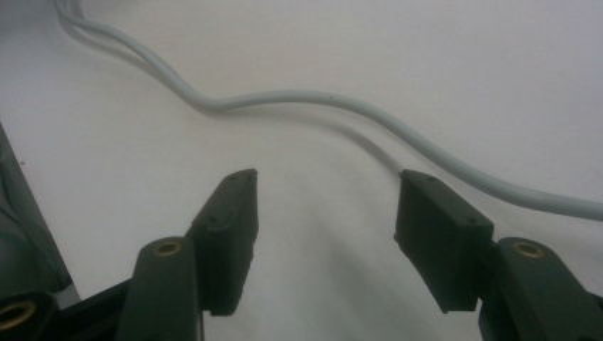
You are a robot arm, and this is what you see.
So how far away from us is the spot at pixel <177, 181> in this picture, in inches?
Approx. 7.2 inches.
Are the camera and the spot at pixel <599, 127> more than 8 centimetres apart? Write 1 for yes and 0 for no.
1
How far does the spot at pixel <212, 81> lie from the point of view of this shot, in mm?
Approx. 208 millimetres.
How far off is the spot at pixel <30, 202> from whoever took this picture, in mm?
Approx. 201 millimetres.
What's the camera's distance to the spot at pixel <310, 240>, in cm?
Approx. 16.3 centimetres.
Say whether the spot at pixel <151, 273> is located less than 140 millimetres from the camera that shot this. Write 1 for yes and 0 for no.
1
